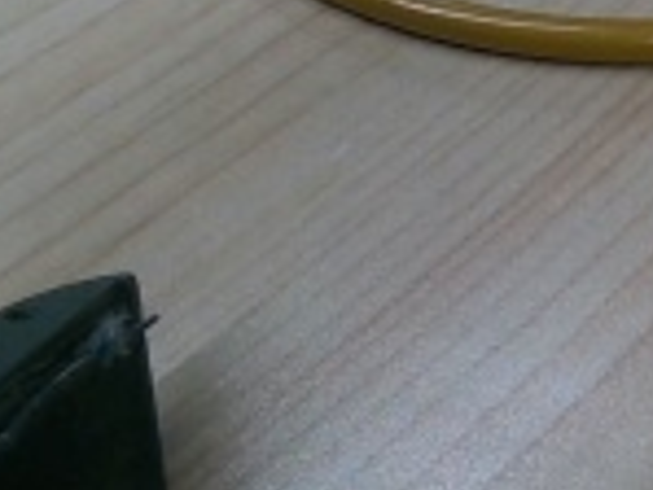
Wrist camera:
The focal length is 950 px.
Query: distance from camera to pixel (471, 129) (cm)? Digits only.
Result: 11.4
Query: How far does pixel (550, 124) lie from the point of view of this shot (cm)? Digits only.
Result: 11.2
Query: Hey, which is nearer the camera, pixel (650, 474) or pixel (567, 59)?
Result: pixel (650, 474)
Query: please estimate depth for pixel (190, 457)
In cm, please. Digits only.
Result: 10.3
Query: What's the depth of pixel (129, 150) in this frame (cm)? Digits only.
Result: 12.2
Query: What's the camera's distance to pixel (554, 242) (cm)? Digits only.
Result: 10.5
